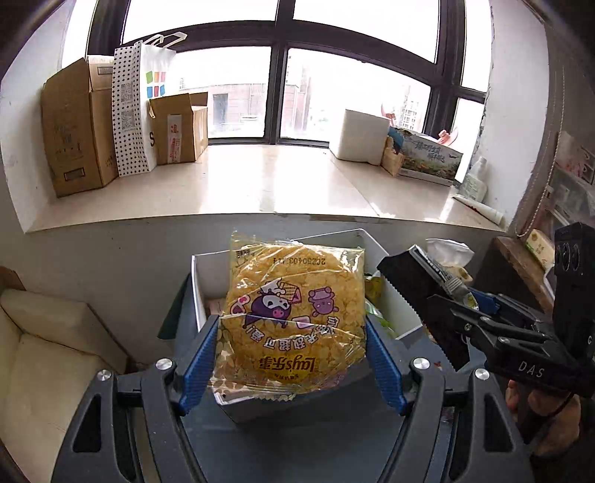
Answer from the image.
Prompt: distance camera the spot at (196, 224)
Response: Approx. 14.6 in.

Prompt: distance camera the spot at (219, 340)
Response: Approx. 4.1 in.

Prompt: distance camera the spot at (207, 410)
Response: Approx. 9.5 in.

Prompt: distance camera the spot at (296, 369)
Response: Approx. 3.8 in.

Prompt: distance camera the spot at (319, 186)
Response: Approx. 19.7 in.

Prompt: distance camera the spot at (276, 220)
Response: Approx. 15.4 in.

